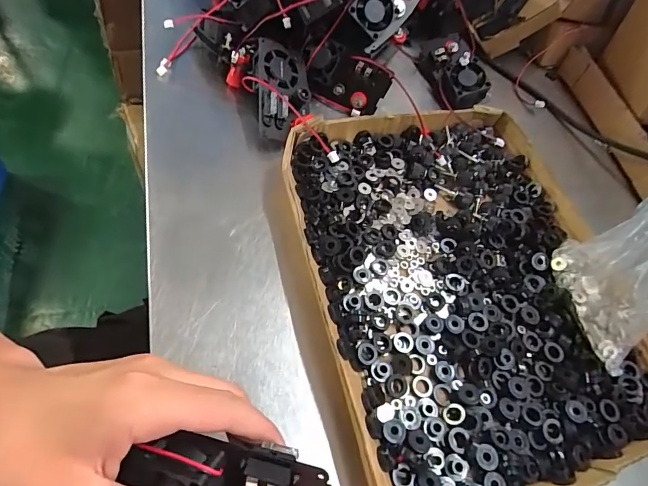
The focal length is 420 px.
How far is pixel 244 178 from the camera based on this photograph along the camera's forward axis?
368 millimetres

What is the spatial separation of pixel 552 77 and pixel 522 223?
0.252 metres

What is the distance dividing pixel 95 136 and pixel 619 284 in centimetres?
146.8

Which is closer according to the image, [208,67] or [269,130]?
[269,130]

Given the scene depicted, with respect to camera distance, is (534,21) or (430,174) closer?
(430,174)

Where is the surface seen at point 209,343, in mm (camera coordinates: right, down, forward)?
(-81, 71, 294)

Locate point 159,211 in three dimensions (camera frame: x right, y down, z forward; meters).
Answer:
(-0.132, -0.026, 0.336)

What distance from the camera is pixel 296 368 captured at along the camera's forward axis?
29.4 centimetres

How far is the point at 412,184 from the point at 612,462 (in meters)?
0.247

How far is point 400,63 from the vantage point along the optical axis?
45.8 cm

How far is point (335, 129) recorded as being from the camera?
1.228 feet

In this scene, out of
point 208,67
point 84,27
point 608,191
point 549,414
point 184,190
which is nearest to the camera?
point 549,414

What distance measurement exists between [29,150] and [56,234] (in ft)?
1.073

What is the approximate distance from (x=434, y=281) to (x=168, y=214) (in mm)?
221

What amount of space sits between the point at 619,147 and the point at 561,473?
34.2 cm

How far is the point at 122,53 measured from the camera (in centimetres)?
95.8

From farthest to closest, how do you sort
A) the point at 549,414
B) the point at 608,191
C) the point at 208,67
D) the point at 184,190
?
the point at 608,191 > the point at 208,67 > the point at 184,190 > the point at 549,414

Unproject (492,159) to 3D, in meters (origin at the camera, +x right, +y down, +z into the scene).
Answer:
(0.159, -0.080, 0.396)

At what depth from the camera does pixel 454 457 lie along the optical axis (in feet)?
0.886

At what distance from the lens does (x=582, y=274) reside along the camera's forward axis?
12.98 inches

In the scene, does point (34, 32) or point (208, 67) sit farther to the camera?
point (34, 32)

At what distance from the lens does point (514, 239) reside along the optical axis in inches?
13.95

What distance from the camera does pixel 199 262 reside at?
0.315m
